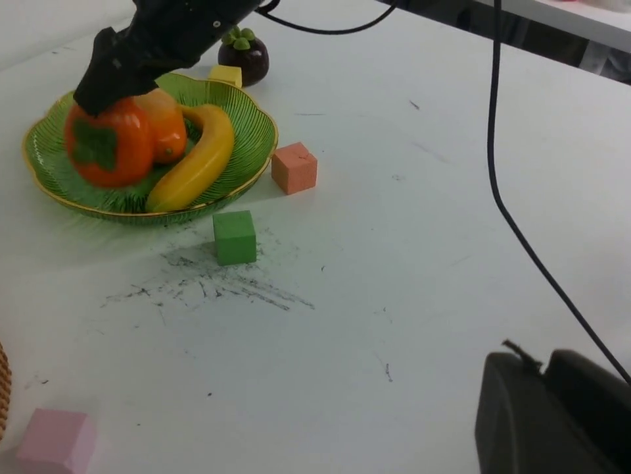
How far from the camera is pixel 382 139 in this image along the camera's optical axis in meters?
0.692

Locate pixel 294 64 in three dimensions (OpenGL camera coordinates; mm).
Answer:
(-28, 233, -806)

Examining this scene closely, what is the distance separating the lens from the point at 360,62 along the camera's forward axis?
0.821 meters

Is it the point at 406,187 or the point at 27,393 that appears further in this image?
the point at 406,187

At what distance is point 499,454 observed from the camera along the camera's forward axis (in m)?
0.101

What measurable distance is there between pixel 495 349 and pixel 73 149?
0.424m

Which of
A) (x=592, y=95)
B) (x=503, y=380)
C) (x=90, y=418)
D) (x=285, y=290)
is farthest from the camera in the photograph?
(x=592, y=95)

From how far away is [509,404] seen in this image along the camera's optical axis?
9.4cm

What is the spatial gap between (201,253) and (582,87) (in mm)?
573

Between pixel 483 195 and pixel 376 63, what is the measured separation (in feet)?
0.944

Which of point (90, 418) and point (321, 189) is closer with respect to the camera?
point (90, 418)

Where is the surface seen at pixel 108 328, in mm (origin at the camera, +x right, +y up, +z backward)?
(-169, -75, -482)

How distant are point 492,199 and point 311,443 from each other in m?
0.330

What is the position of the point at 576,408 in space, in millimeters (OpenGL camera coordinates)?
(44, -29, -101)

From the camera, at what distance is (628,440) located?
3.49 inches

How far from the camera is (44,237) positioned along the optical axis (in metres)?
0.552

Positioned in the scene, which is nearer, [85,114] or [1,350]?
[1,350]

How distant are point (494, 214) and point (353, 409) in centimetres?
26.7

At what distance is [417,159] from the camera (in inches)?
26.30

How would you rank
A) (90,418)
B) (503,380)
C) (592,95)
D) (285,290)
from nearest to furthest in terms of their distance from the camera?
(503,380), (90,418), (285,290), (592,95)

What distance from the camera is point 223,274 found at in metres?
0.537

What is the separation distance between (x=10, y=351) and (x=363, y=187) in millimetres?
364

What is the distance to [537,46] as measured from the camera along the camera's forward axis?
3.452ft
